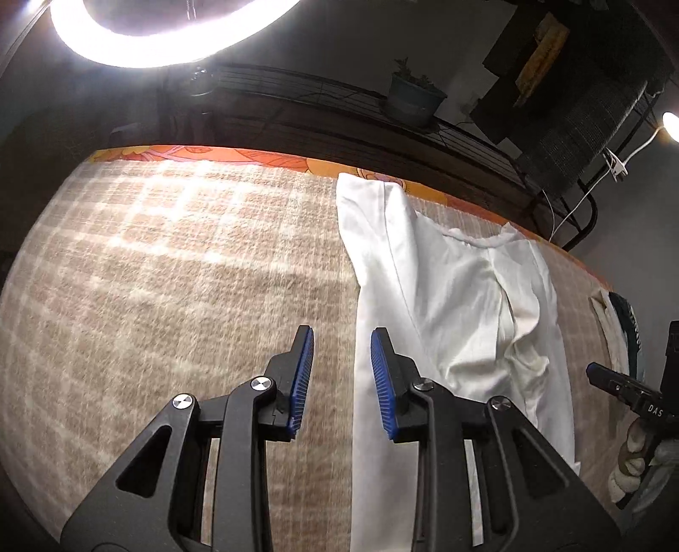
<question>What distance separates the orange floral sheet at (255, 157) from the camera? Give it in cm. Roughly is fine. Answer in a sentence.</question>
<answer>The orange floral sheet at (255, 157) sits 23 centimeters from the camera.</answer>
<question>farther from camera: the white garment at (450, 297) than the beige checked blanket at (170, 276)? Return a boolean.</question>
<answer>True</answer>
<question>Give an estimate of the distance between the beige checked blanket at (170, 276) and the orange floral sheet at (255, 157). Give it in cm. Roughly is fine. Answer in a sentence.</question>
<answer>The segment joining the beige checked blanket at (170, 276) and the orange floral sheet at (255, 157) has a length of 14 centimeters.</answer>
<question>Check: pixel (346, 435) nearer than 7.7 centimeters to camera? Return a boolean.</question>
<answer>False</answer>
